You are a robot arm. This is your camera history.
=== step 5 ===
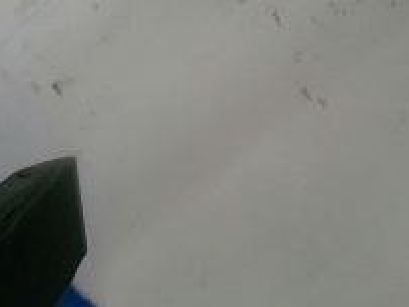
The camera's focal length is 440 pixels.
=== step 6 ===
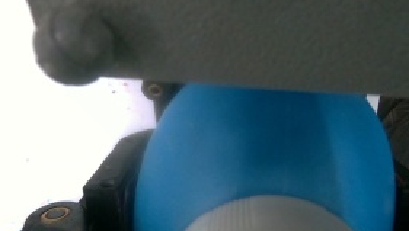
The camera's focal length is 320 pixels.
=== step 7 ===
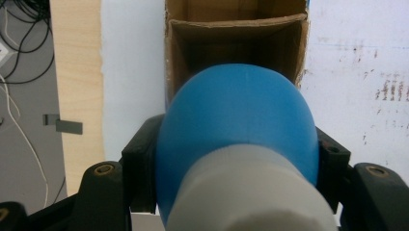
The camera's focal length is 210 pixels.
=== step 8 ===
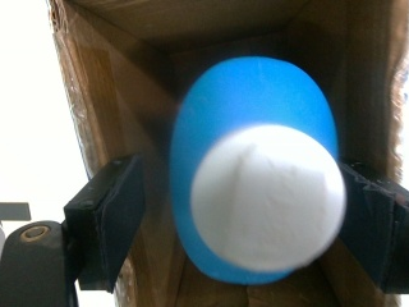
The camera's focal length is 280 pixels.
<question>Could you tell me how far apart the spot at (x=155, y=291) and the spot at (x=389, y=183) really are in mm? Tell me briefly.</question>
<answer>About 94 millimeters apart.</answer>
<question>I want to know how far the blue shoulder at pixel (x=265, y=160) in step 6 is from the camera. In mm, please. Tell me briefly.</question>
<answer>Somewhere near 64 millimeters.</answer>
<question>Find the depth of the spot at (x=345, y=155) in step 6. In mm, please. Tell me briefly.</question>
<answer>Depth: 66 millimeters.</answer>
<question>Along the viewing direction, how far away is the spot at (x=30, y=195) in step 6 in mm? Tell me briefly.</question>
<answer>Roughly 413 millimeters.</answer>
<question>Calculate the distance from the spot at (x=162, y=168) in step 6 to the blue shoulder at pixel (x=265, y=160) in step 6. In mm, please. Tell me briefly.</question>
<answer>About 23 millimeters, straight-line.</answer>
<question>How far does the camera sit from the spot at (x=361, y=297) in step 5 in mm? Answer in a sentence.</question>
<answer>That's 254 millimeters.</answer>
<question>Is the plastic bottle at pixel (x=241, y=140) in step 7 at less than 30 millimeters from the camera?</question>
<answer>No.</answer>
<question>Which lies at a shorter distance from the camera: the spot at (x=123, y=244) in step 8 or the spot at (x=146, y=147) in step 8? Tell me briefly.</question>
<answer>Should be the spot at (x=123, y=244) in step 8.</answer>
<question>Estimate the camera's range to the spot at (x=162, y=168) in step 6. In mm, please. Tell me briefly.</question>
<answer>Approximately 70 millimeters.</answer>
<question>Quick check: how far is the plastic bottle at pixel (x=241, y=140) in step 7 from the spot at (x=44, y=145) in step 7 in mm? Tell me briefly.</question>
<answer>Straight line: 1309 millimeters.</answer>
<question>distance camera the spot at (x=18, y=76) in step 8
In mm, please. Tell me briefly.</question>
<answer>Close to 270 millimeters.</answer>
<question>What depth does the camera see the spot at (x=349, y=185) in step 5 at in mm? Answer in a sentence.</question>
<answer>The spot at (x=349, y=185) in step 5 sits about 246 millimeters away.</answer>
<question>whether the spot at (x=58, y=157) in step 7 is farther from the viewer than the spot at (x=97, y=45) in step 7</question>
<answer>Yes.</answer>
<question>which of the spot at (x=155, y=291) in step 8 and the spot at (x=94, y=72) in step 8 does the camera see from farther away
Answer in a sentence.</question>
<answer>The spot at (x=155, y=291) in step 8 is farther.</answer>
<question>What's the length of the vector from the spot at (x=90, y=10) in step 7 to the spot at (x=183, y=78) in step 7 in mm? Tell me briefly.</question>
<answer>210 millimeters</answer>
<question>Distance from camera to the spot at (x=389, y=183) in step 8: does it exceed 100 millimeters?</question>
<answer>No.</answer>
